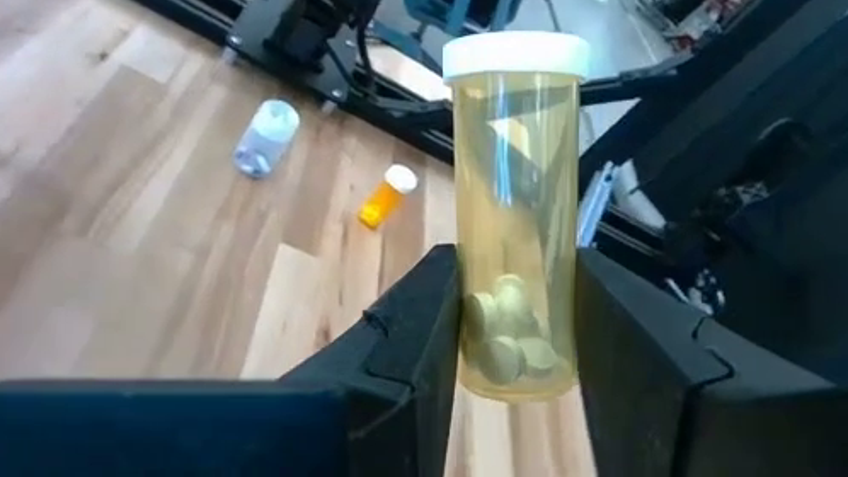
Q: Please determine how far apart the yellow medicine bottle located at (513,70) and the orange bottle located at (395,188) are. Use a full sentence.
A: A straight line from the yellow medicine bottle located at (513,70) to the orange bottle located at (395,188) would be 397 mm long.
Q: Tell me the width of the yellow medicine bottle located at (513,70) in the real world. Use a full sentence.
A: The physical width of the yellow medicine bottle located at (513,70) comes out to 22 mm.
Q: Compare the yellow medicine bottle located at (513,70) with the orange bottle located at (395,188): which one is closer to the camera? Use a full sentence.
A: Between the orange bottle located at (395,188) and the yellow medicine bottle located at (513,70), the nearer to the camera turns out to be the yellow medicine bottle.
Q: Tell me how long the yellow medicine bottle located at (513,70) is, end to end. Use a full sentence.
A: The physical length of the yellow medicine bottle located at (513,70) comes to roughly 63 mm.
